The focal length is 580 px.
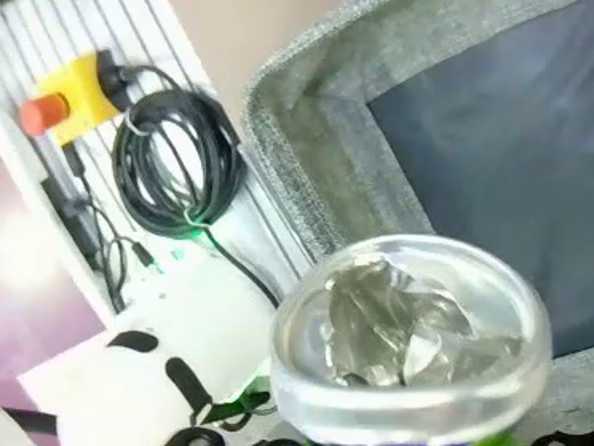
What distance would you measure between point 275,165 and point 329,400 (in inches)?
7.50

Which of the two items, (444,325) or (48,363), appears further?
(48,363)

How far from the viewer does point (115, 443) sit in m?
0.420

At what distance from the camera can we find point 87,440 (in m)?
0.411

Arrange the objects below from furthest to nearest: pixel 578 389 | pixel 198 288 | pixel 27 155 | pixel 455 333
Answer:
pixel 27 155, pixel 198 288, pixel 578 389, pixel 455 333

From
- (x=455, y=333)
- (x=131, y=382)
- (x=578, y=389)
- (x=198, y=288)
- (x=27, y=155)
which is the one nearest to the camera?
(x=455, y=333)

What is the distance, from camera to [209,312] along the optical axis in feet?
1.814

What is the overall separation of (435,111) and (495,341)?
218 mm

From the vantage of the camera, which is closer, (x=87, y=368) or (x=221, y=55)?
(x=221, y=55)

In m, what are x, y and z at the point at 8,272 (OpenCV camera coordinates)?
(-0.382, 0.062, 0.695)

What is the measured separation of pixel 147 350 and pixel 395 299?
41.2 centimetres

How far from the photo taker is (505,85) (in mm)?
288

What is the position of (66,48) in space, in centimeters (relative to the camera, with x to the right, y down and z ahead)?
(-26.7, -19.6, 60.4)

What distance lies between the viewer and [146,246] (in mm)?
629

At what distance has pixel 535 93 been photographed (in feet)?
0.926

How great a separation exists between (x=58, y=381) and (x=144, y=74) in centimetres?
43.0

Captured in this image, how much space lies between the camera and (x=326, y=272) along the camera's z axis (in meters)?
0.131

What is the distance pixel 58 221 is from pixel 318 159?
45.1 centimetres

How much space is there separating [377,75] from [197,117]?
269mm

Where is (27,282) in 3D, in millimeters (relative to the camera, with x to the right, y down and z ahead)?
(-352, 73, 693)

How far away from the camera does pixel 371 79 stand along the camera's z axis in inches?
12.45

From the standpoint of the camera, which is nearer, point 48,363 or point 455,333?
point 455,333

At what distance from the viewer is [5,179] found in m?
0.655
